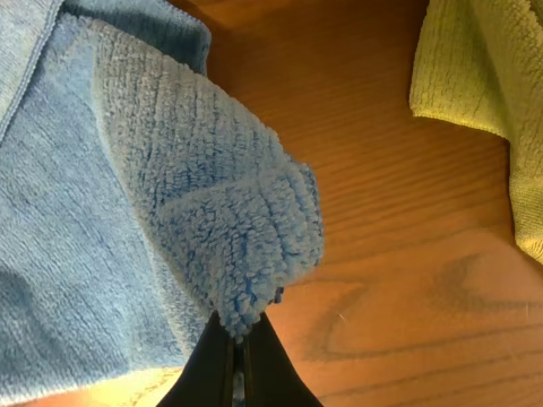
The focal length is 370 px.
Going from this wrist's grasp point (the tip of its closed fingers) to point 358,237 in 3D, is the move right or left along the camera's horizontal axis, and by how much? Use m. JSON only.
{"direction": "right", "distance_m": 0.066}

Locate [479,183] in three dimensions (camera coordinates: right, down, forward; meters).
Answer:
(0.134, -0.013, 0.253)

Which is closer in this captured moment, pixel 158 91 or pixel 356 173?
pixel 158 91

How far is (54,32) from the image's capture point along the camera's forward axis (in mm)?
196

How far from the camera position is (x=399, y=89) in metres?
0.241

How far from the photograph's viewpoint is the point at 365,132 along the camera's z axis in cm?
24.0

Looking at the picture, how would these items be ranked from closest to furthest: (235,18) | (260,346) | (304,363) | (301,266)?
(260,346) < (301,266) < (235,18) < (304,363)

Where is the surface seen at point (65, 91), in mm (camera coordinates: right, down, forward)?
(-120, -66, 201)

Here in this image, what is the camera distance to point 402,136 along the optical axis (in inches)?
9.60

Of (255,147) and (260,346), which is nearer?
(260,346)

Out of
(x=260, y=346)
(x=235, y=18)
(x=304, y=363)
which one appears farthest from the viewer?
(x=304, y=363)

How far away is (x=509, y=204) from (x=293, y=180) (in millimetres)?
214

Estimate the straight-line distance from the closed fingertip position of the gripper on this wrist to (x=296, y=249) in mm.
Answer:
28

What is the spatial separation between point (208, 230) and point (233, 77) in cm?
15.3

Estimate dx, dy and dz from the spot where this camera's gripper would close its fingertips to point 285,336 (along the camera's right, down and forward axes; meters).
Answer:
(0.019, 0.053, 0.150)

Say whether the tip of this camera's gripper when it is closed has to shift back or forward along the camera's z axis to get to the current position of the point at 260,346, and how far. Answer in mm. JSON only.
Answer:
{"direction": "back", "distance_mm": 22}

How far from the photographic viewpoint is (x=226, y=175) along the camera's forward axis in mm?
126

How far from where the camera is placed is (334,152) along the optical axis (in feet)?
0.783

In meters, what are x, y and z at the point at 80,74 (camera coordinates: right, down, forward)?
(-0.108, -0.073, 0.196)

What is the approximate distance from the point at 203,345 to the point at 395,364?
221mm

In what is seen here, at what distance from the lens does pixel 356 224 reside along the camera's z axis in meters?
0.245

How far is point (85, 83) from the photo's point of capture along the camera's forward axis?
19.7 cm

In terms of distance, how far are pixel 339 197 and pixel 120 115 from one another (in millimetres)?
145

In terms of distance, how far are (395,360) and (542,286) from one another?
11.1 cm

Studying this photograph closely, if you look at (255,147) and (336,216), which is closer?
(255,147)

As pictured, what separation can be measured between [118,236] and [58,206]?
0.132 ft

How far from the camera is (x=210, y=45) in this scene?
0.730 feet
